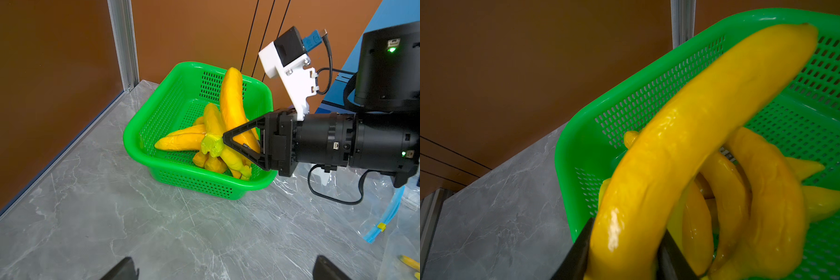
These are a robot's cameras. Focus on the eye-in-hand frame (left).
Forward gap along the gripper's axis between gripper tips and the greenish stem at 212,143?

0.204 meters

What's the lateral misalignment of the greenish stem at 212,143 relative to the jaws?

0.020 meters left

